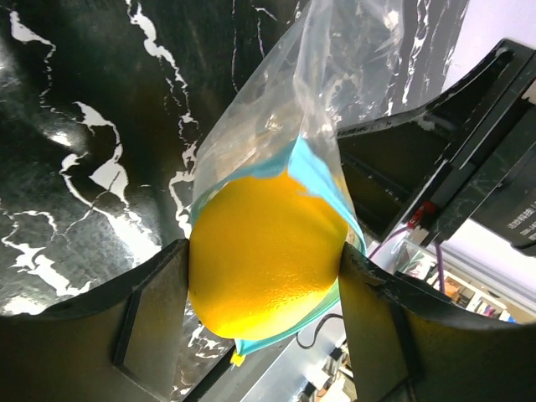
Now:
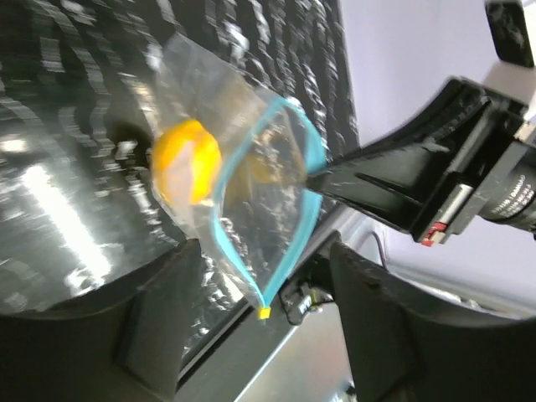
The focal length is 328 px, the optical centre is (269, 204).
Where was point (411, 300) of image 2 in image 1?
on the gripper
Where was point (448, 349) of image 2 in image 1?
on the gripper
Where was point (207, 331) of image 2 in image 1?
[188, 389]
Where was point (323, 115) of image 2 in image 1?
[420, 45]
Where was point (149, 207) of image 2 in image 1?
[70, 285]
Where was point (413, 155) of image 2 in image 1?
out of view
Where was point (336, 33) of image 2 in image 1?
out of view
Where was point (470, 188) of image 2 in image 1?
out of view
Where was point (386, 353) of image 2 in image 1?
on the gripper
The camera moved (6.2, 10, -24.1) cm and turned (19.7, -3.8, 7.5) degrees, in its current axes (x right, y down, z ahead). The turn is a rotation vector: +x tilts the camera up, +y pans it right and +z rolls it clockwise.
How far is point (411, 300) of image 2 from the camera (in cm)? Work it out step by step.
Same point in image 1: it moves with the camera, so can't triangulate
Estimated depth ≈ 7.9 cm
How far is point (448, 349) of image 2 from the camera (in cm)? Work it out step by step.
Same point in image 1: it moves with the camera, so can't triangulate
Estimated depth ≈ 5.3 cm
